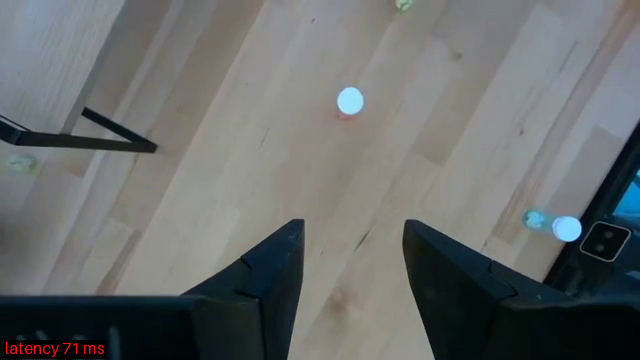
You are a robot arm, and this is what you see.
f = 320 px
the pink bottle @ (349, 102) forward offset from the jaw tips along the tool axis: 24.6cm
